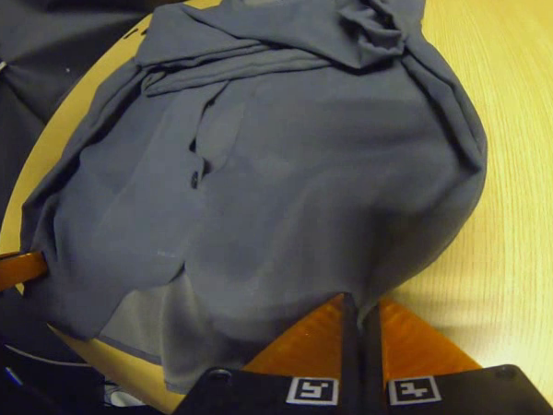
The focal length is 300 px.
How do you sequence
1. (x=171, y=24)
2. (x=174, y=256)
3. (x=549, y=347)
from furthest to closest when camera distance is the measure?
(x=171, y=24)
(x=174, y=256)
(x=549, y=347)

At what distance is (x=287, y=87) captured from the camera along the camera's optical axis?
247 mm

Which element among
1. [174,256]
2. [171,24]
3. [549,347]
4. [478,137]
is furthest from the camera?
[171,24]

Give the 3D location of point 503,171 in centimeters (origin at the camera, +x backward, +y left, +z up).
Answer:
(-15.0, -14.6, 2.3)

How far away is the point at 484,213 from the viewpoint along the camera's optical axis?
14.6 cm

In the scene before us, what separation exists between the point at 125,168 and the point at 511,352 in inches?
13.69

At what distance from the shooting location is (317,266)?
0.544ft

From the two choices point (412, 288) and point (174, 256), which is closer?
point (412, 288)

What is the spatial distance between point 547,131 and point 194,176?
0.919 feet

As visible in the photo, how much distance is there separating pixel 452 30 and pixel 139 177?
36.1 cm

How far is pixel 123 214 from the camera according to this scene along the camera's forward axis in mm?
236

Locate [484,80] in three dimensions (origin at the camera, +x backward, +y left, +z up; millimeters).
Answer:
(-182, -171, 122)

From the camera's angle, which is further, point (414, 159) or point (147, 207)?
point (147, 207)

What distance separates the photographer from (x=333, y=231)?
172mm

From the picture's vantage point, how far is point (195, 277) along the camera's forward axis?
18.6 centimetres

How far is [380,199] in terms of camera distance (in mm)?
171

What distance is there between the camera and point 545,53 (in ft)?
0.55

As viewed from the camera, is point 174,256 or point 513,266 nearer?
point 513,266

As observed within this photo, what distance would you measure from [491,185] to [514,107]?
90mm

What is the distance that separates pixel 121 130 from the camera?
307mm

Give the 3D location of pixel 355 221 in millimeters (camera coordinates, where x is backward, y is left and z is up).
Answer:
(-170, -46, -10)

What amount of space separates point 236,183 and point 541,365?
244 mm

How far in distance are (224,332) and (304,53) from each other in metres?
0.27
